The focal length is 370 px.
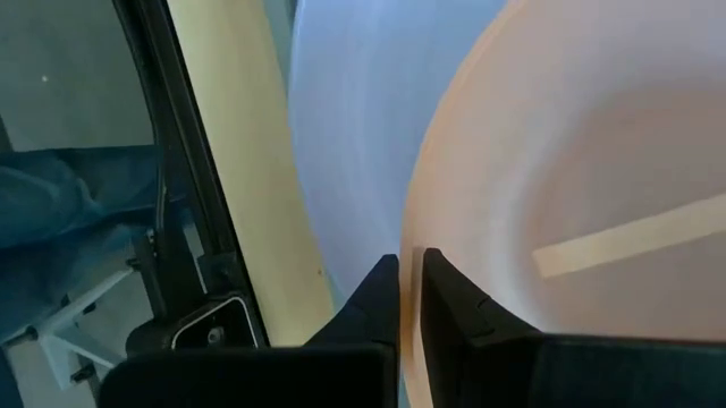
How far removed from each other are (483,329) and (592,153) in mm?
87

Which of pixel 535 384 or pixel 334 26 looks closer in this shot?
pixel 535 384

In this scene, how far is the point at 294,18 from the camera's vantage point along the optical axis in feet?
0.42

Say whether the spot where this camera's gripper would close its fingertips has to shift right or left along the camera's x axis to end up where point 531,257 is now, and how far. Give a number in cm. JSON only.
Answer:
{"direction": "right", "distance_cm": 4.6}

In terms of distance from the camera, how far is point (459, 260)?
12.7 centimetres

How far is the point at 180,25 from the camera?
0.461 ft

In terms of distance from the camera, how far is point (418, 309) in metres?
0.09

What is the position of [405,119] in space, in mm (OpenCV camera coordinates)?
(13, -32, 135)

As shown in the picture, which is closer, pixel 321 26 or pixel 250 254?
pixel 321 26

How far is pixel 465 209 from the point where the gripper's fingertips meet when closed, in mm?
33

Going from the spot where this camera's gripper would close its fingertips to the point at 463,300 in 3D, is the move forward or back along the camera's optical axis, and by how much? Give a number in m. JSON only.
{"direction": "back", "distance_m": 0.037}

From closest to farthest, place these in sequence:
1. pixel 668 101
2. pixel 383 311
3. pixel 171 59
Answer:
pixel 383 311
pixel 668 101
pixel 171 59

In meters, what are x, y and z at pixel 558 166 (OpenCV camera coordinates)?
(0.063, -0.013, 0.122)

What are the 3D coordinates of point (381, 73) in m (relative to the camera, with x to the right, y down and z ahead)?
(0.004, -0.047, 0.131)

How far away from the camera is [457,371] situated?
0.06 meters

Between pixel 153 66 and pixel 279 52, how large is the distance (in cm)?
5.7

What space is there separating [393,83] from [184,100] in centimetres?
8.5

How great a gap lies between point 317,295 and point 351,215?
0.127ft

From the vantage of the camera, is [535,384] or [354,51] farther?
[354,51]

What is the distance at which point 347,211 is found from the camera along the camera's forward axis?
0.14 meters

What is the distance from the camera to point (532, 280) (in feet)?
0.42

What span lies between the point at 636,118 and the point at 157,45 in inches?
6.85

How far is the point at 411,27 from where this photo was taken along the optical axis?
125mm

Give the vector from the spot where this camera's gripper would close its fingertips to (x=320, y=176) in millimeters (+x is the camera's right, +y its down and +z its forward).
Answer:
(-29, -30, 33)

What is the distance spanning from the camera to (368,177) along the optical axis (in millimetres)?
141

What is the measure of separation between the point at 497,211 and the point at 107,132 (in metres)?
1.27

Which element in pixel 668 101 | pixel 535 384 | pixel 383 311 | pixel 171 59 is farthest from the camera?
pixel 171 59
